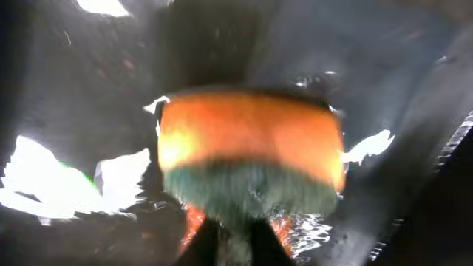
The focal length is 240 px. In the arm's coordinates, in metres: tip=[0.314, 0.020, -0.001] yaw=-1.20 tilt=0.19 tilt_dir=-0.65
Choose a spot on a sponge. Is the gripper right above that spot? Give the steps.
Sponge: at (251, 148)
Going straight down, the gripper lands at: (232, 206)
Error right in the picture ≈ 0.005 m
Error up in the picture ≈ 0.034 m
Picture right, in the arm's axes = (cos(yaw), sin(yaw)) = (cos(-1.20), sin(-1.20)) = (0.362, -0.932)
Picture up, in the arm's axes = (-sin(yaw), cos(yaw)) = (0.932, 0.362)
Move = error right × picture right + error up × picture up = 0.005 × (0.362, -0.932) + 0.034 × (0.932, 0.362) = (0.033, 0.008) m
New position = tip + move = (0.314, 0.020) + (0.033, 0.008) = (0.347, 0.028) m
Distance to move = √(0.033² + 0.008²) = 0.034 m
Lined up (within 0.02 m)? 0.034 ≥ 0.02, so no
